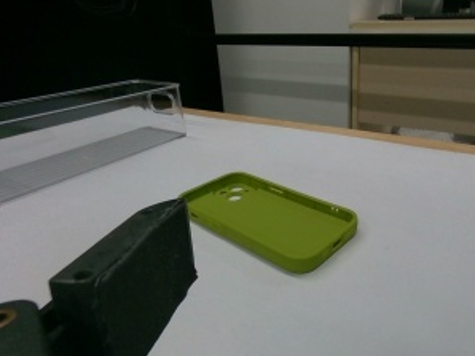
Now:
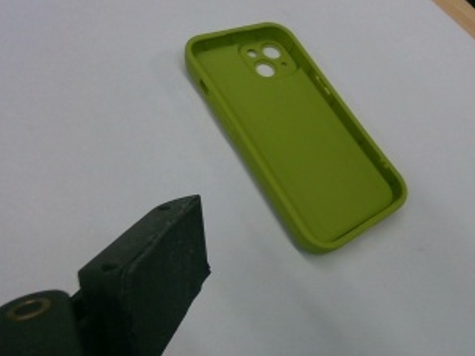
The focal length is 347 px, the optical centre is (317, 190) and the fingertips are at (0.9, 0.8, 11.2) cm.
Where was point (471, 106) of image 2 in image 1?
[390, 168]
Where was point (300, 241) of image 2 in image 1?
[286, 266]
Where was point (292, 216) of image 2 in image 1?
[274, 251]
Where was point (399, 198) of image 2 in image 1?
[351, 220]
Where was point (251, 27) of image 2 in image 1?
[218, 178]
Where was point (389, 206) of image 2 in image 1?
[347, 226]
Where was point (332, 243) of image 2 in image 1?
[310, 254]
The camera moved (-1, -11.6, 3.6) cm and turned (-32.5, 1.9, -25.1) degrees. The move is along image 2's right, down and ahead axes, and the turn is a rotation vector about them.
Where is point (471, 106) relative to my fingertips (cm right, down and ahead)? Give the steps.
Same point in image 1: (390, 168)
Lens distortion: small
Without the rotation = (390, 168) rotated by (32.5, -1.9, 25.1) degrees = (443, -12)
Disparity in y = -12 - 106 = -118 px
Pixels from centre = -12 - 190 = -202 px
Depth = (focal length * move down - pixels from centre * move ahead) / disparity = (347 * (-11.6) - (-202) * 3.6) / (-118) = (-4025.2 - (-727.2)) / (-118) = -3298 / (-118) = 27.9 cm
Right of the camera = (x - centre x) * depth / focal length = (471 - 317) * 27.9 / 347 = 12.4 cm
Down from the camera = (y - centre y) * depth / focal length = (106 - 190) * 27.9 / 347 = -6.8 cm
Offset = (right, down, depth) - fingertips = (12.4, -6.8, 27.9) - (0.9, 0.8, 11.2) = (11.5, -7.6, 16.7) cm
Between the fingers? no
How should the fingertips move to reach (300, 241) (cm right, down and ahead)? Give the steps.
Same point in image 1: (286, 266)
Lens distortion: small
Without the rotation = (286, 266) rotated by (32.5, -1.9, 25.1) degrees = (287, 44)
Disparity in y = 44 - 241 = -197 px
Pixels from centre = 44 - 190 = -146 px
Depth = (focal length * move down - pixels from centre * move ahead) / disparity = (347 * (-11.6) - (-146) * 3.6) / (-197) = (-4025.2 - (-525.6)) / (-197) = -3499.6 / (-197) = 17.8 cm
Right of the camera = (x - centre x) * depth / focal length = (300 - 317) * 17.8 / 347 = -0.9 cm
Down from the camera = (y - centre y) * depth / focal length = (241 - 190) * 17.8 / 347 = 2.6 cm
Offset = (right, down, depth) - fingertips = (-0.9, 2.6, 17.8) - (0.9, 0.8, 11.2) = (-1.8, 1.8, 6.6) cm
Between the fingers? no
